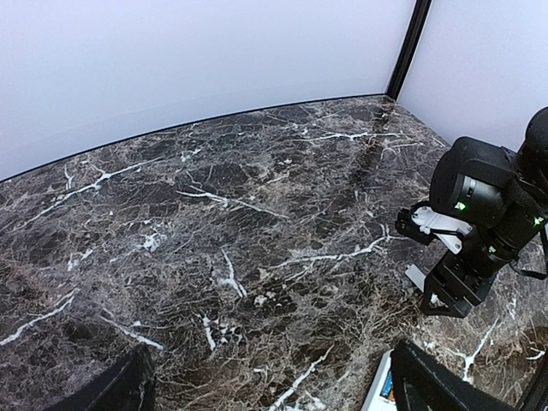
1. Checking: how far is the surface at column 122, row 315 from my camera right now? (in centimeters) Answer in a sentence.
Seen from the camera, the surface at column 122, row 315 lies at a depth of 29 cm.
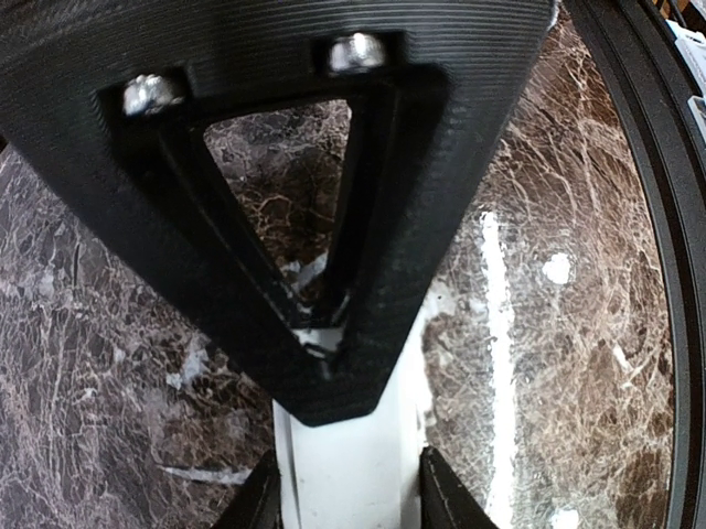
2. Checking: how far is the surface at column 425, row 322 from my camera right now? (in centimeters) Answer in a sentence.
Seen from the camera, the surface at column 425, row 322 lies at a depth of 11 cm.
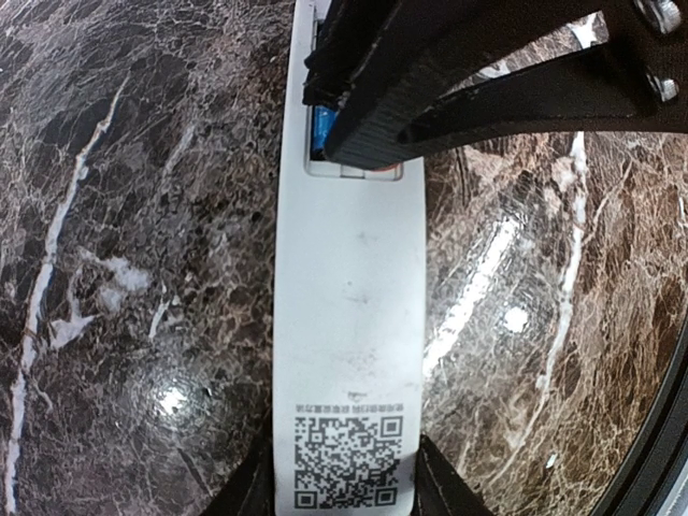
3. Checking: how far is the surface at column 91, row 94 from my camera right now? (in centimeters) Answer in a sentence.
Seen from the camera, the surface at column 91, row 94 lies at a depth of 10 cm.
